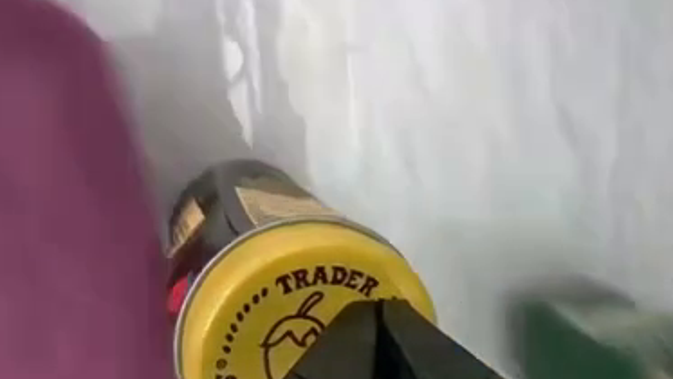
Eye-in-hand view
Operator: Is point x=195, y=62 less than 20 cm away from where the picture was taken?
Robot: yes
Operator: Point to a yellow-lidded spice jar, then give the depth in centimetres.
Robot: x=284, y=322, 9.8 cm
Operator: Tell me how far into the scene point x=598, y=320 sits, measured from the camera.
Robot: 21.7 cm
